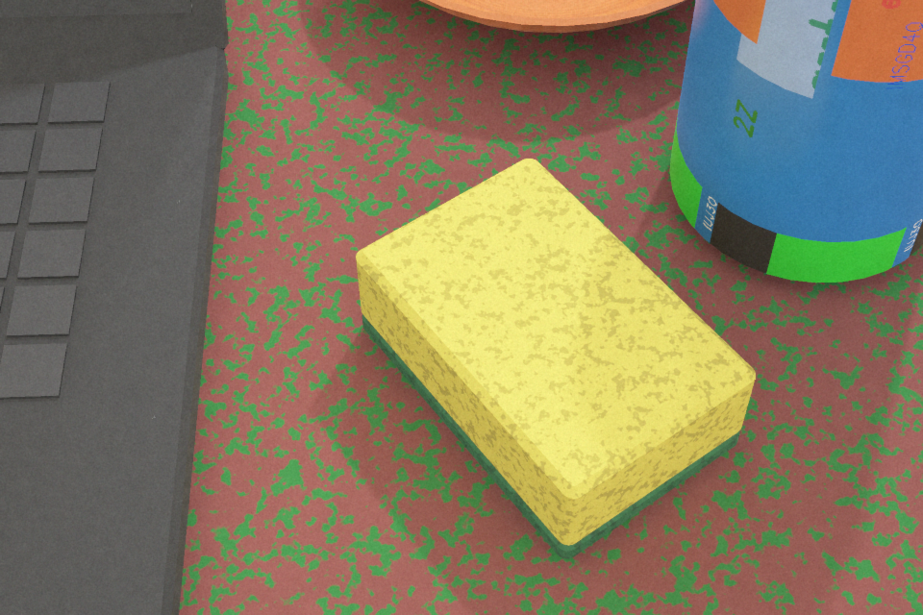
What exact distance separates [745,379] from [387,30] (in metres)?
0.182

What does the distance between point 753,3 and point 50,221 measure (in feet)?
0.640

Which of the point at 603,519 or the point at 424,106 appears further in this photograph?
the point at 424,106

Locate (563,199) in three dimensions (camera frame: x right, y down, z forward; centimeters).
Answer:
(2.6, -2.8, 37.0)

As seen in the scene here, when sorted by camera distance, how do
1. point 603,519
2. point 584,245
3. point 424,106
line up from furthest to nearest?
point 424,106 → point 584,245 → point 603,519

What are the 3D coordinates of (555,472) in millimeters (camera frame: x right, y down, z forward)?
(21, 37, 322)

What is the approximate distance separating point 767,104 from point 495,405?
0.319ft

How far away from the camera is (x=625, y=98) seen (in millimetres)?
436

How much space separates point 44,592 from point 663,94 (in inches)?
9.11

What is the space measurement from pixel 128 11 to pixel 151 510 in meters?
0.166

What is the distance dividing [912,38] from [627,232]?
110mm

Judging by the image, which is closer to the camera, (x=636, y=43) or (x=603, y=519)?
(x=603, y=519)

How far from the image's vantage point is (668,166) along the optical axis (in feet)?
1.376

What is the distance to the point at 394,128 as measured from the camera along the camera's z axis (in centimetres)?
43.0

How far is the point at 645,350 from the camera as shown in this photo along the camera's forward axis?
341mm

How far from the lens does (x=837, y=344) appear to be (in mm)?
381

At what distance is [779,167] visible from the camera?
35.6 centimetres

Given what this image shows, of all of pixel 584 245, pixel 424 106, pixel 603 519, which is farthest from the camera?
pixel 424 106

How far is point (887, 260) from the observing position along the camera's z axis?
15.13 inches

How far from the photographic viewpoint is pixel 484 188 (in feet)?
1.220

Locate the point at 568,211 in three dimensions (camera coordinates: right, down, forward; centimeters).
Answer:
(2.7, -2.4, 36.7)

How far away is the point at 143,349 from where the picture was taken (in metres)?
0.367

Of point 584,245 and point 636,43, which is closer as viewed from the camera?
point 584,245
